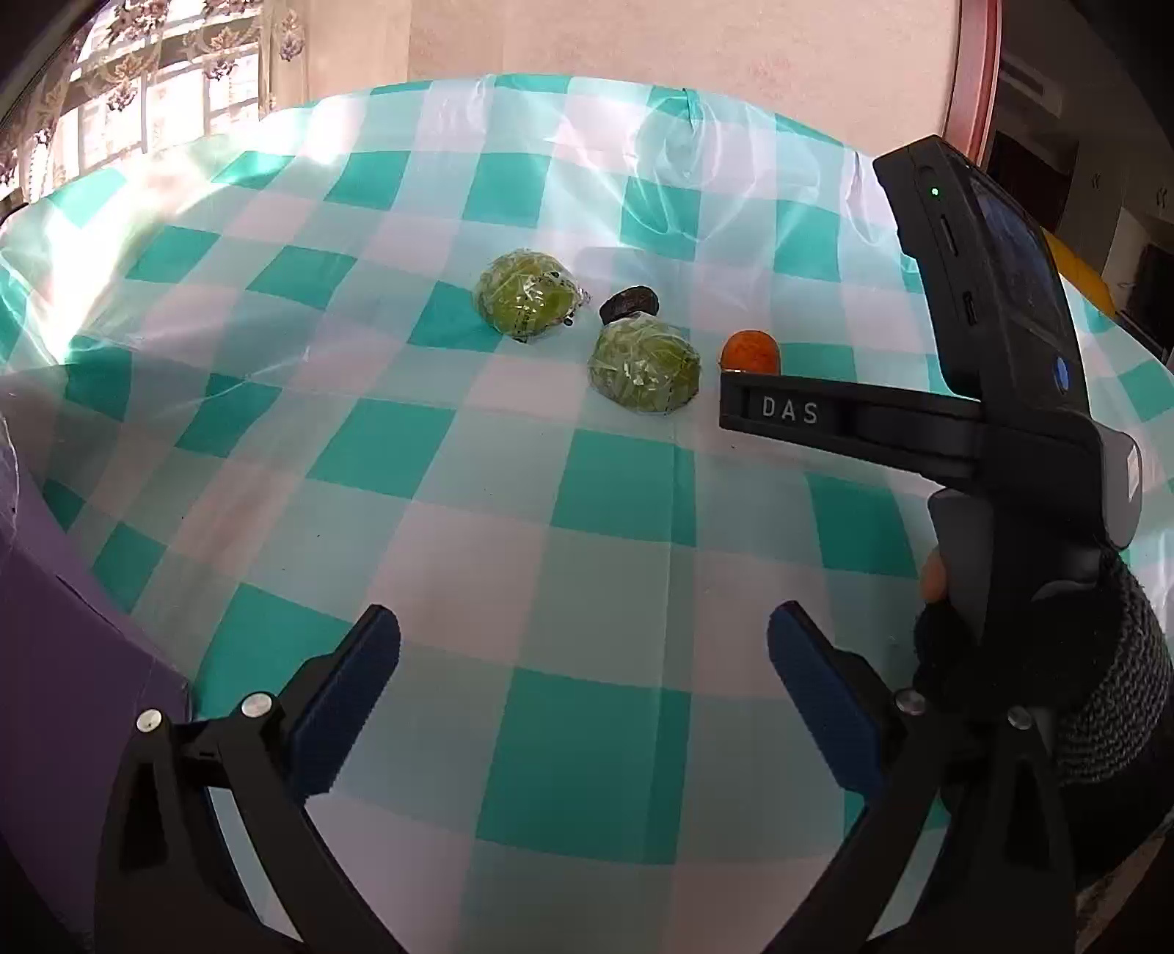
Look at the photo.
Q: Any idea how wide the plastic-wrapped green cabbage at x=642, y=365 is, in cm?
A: ~5.8cm
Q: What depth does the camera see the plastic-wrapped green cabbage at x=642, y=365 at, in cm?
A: ~21.3cm
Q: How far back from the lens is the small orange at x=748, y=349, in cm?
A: ~22.2cm
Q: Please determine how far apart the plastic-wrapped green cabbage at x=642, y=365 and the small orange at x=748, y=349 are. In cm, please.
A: ~6.1cm
